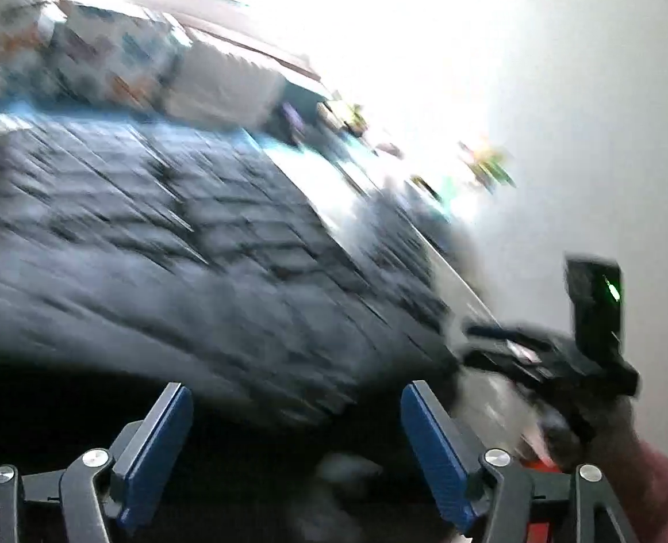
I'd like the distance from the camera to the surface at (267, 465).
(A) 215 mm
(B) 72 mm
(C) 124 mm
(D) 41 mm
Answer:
A
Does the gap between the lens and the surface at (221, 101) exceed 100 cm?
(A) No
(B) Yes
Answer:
B
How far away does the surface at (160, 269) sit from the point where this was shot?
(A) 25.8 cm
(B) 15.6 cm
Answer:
A
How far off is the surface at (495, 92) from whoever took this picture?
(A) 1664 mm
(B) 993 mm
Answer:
A
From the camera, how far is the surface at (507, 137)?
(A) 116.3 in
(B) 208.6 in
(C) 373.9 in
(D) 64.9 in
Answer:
D
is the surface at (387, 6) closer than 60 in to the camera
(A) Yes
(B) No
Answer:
B
